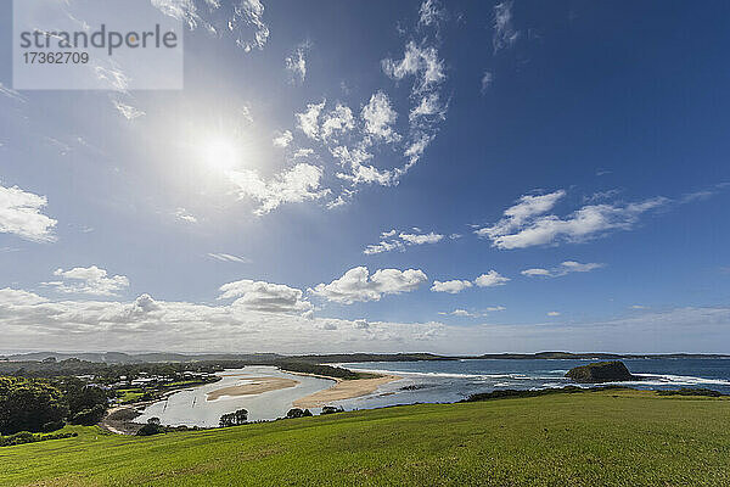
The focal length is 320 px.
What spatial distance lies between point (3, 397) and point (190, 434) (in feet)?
177

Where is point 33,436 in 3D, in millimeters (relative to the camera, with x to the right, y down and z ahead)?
(-53544, 31144, 51094)

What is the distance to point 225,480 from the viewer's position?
69.2 feet

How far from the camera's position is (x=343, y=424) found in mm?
36656

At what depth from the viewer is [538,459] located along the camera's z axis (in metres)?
20.7

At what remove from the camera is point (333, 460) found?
23.2m

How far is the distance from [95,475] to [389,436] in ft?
76.2

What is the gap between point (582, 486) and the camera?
17.4 m

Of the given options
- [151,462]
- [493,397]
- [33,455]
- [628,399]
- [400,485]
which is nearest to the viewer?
[400,485]

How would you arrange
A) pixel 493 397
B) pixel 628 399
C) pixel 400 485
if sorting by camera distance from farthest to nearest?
pixel 493 397 > pixel 628 399 > pixel 400 485

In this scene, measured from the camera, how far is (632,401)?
41312mm

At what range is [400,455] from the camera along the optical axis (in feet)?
76.2

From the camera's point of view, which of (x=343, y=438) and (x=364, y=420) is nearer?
(x=343, y=438)

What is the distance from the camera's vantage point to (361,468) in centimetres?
2145

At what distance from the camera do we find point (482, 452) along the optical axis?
22531mm

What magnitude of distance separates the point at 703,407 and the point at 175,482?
167 ft

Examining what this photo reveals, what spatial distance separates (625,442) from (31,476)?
45.3 meters

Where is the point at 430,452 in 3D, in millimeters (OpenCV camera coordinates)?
(4838, 15510, 23516)

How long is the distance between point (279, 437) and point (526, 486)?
23.7 meters

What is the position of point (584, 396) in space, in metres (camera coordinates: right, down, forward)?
(34.77, 24.18, 50.09)

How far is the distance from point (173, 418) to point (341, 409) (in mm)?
41966

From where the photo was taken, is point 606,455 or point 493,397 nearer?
point 606,455
